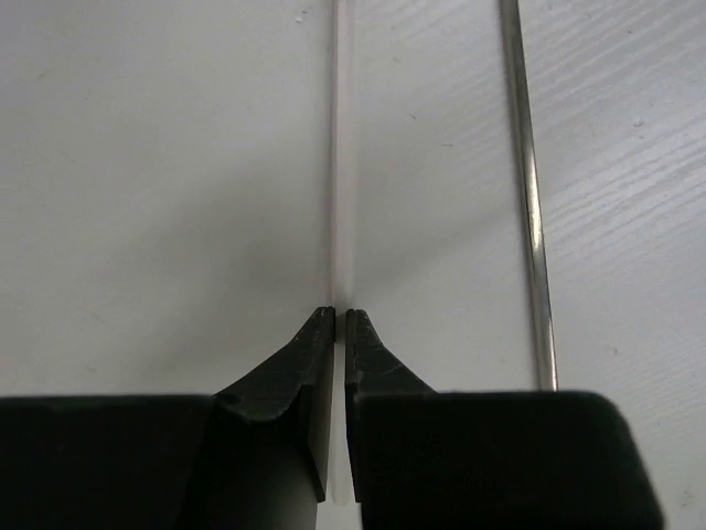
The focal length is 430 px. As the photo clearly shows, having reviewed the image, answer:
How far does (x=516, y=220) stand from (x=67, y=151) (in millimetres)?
147

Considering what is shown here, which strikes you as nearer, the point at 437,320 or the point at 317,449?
the point at 317,449

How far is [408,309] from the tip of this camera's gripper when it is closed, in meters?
0.03

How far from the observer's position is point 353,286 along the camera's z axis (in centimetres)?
15.1

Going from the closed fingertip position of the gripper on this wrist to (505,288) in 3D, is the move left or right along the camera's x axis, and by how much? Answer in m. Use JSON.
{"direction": "right", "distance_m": 0.057}

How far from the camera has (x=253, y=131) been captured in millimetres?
132

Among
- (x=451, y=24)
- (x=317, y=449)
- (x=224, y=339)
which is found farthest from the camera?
(x=224, y=339)

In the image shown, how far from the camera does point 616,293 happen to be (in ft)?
0.48

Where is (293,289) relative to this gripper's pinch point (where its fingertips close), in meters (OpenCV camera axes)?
(-0.016, -0.010, 0.004)

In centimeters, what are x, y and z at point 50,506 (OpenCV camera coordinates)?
(-2.1, 1.6, 2.9)

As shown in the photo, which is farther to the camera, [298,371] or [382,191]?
[382,191]

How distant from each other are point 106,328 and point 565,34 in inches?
7.18

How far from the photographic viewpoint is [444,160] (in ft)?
0.43

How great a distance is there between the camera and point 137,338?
16.5cm

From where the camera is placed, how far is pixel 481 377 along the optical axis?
164 mm

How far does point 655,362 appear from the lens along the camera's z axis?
0.16 meters

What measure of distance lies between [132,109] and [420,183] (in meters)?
0.09

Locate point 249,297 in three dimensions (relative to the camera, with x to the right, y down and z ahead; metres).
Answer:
(-0.038, 0.009, 0.155)

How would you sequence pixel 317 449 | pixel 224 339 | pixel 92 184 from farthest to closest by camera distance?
1. pixel 224 339
2. pixel 92 184
3. pixel 317 449

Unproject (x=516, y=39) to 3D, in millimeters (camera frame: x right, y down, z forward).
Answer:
(44, -64, 118)

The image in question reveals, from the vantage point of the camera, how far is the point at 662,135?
0.415 ft

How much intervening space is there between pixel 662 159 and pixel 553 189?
3.2cm

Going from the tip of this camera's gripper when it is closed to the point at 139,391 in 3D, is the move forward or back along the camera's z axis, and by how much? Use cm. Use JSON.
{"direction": "forward", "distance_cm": 2.6}

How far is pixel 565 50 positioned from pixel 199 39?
0.10 meters

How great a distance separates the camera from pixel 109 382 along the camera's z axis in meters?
0.17

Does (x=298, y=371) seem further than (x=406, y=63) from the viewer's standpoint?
No

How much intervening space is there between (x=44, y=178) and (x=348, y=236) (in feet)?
0.34
